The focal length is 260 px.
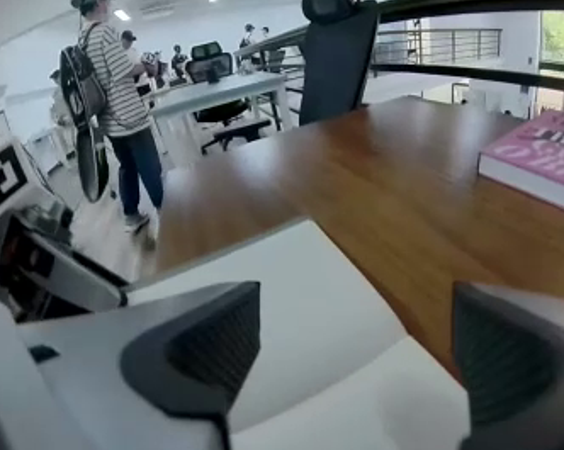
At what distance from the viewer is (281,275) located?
0.701 feet

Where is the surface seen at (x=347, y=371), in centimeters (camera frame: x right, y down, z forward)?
(3.3, 8.4, 14.0)

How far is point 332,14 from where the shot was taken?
2.042 ft

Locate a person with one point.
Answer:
[107, 112]

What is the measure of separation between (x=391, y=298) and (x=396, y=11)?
836 mm

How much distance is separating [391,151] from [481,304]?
0.32 m

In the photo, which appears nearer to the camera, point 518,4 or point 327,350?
point 327,350

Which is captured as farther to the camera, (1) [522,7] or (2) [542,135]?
(1) [522,7]

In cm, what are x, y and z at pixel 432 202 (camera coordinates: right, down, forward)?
(14.9, -1.7, 22.8)

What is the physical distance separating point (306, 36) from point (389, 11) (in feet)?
1.29

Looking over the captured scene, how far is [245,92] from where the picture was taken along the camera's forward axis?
4.480 feet

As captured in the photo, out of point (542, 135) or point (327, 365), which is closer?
point (327, 365)

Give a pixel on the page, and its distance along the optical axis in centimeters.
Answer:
(301, 306), 18.7 centimeters

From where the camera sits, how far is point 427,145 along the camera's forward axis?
1.061ft

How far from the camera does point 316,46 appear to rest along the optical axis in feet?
2.59

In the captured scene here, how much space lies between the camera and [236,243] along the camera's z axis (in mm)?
268

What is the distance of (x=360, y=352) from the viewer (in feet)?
0.48

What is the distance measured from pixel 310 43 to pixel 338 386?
3.472 ft

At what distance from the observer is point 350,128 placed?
453 mm
